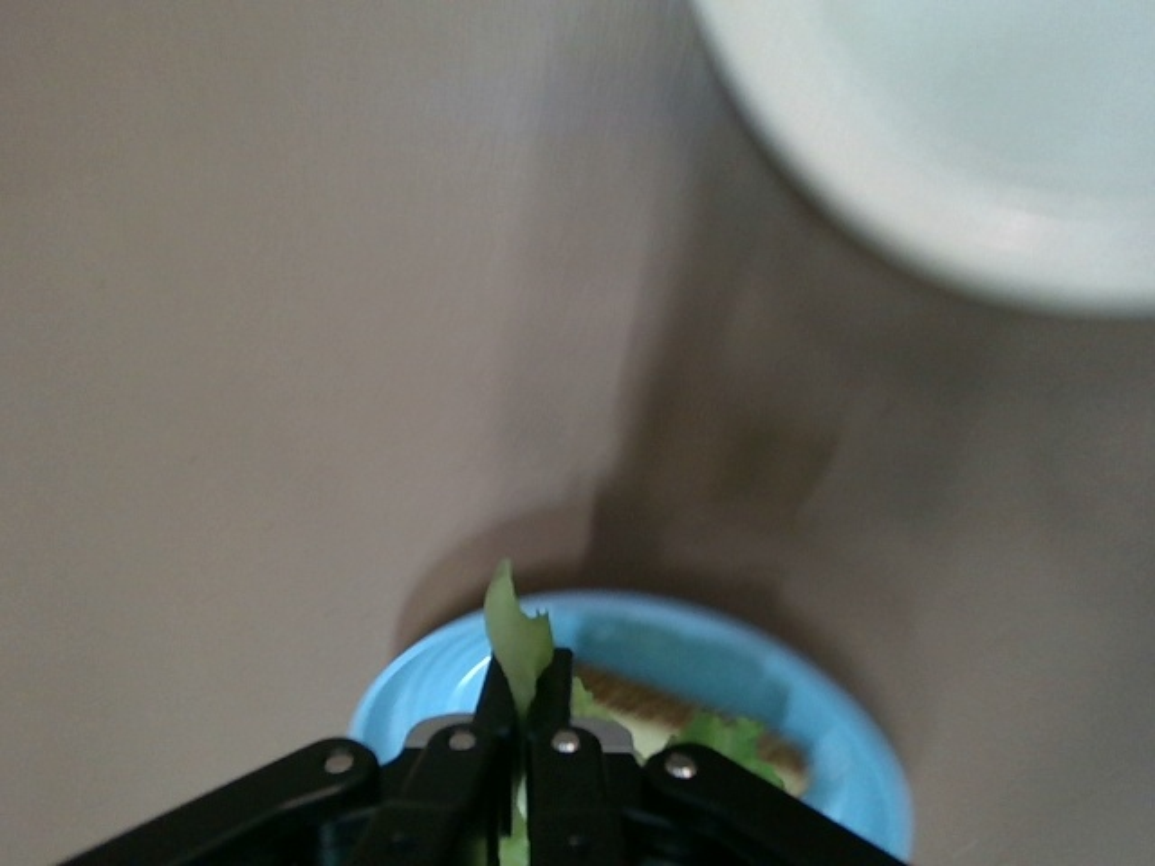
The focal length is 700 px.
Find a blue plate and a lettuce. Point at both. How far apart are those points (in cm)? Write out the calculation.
Blue plate: at (722, 648), depth ≈ 22.1 cm
Lettuce: at (513, 637), depth ≈ 15.0 cm
Gap across the image ≈ 6.4 cm
Depth gap = 22.1 − 15.0 = 7.1 cm
Distance = √(gap across the image² + depth gap²) = √(6.4² + 7.1²) = 9.6 cm
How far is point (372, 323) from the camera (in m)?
0.211
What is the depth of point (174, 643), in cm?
29.3
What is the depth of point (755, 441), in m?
0.205
